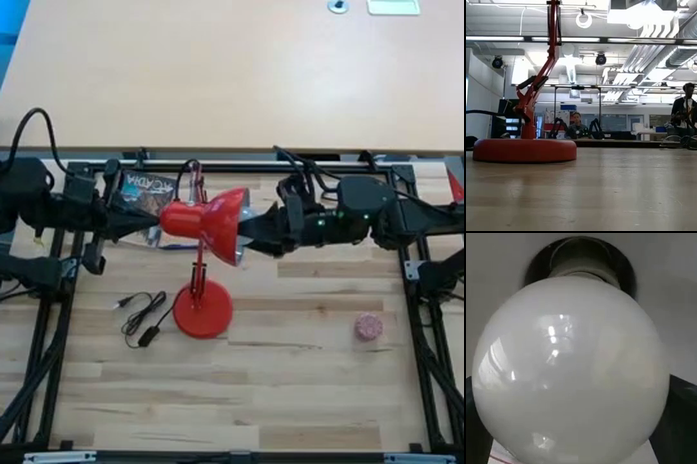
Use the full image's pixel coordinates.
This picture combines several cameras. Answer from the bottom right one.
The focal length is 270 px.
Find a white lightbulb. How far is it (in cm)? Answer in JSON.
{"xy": [571, 372], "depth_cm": 6.4}
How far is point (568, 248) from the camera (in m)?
0.11
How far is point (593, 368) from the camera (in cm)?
6.4
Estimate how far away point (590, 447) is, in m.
0.07
